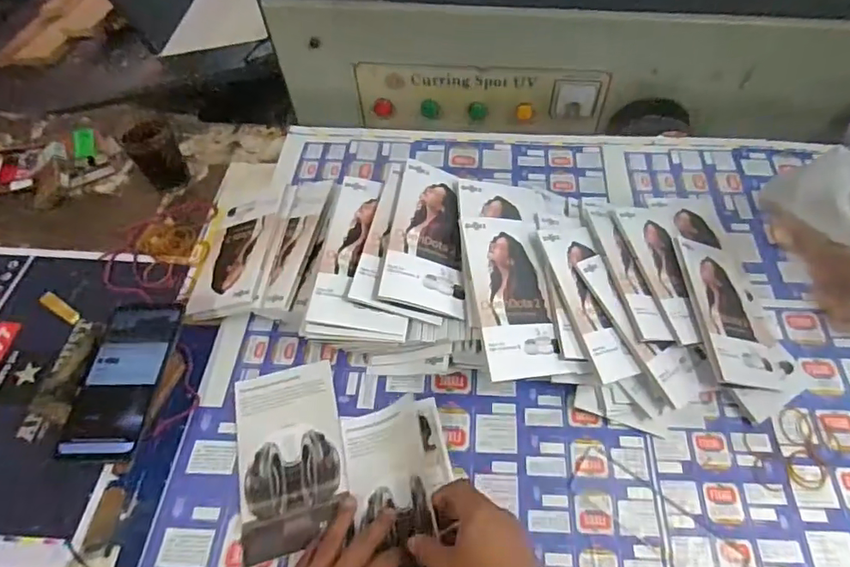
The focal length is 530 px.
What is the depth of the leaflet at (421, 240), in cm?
57.6
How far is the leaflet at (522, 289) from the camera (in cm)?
55.7
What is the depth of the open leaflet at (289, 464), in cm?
53.3
